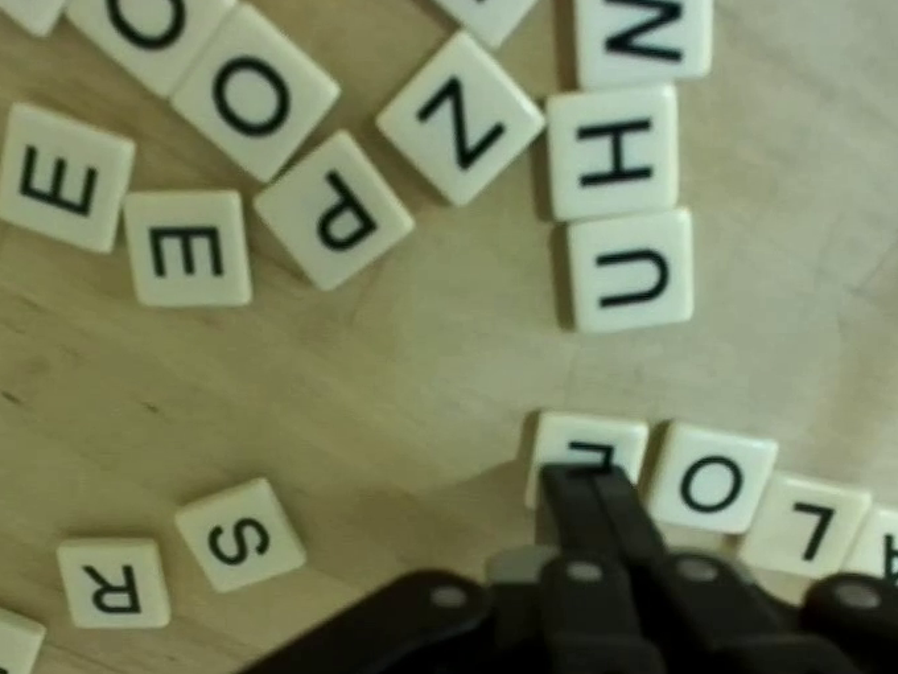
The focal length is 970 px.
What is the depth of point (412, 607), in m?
0.117
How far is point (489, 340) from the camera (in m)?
0.163
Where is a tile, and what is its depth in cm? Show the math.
Position in the image: (464, 119)
Edges: (415, 167), (507, 74)
Apparent span = √((507 - 415)² + (167 - 74)²) = 131 px
Actual span ≈ 1.9 cm
Depth = focal length · actual span / apparent span = 970 · 1.9 / 131 = 14.1 cm
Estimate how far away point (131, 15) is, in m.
0.139
